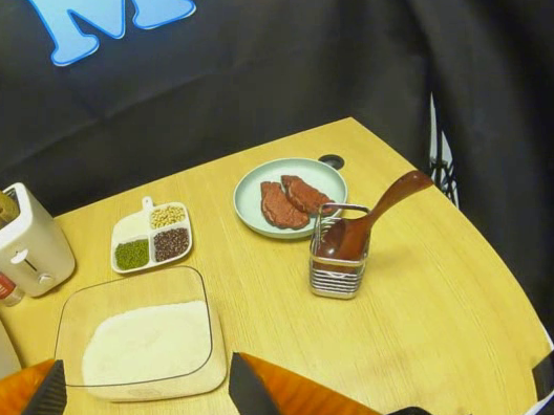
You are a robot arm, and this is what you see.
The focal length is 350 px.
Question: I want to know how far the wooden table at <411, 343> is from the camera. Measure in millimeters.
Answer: Around 377 millimeters.

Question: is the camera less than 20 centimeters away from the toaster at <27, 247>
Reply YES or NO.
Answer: NO.

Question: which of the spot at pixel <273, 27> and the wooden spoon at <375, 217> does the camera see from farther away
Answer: The spot at pixel <273, 27> is farther.

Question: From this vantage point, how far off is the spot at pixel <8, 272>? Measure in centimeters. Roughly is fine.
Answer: Roughly 43 centimeters from the viewpoint.

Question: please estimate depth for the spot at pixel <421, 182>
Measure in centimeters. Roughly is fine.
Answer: It's about 32 centimeters away.

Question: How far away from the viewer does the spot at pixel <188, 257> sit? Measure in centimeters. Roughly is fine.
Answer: The spot at pixel <188, 257> sits about 54 centimeters away.

